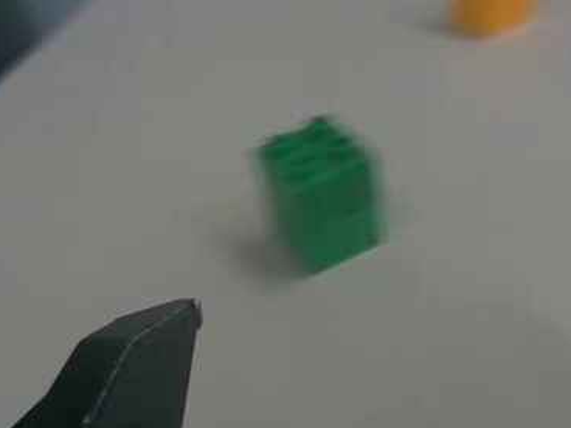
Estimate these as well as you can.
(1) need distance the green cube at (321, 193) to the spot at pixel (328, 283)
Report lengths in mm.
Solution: 29
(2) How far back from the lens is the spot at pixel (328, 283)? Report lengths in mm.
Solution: 200
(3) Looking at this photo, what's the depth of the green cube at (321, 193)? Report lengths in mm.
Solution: 201
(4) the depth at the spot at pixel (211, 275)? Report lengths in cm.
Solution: 21.2
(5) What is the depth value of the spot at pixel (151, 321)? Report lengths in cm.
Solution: 8.4
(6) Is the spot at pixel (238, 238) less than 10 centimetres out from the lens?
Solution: no
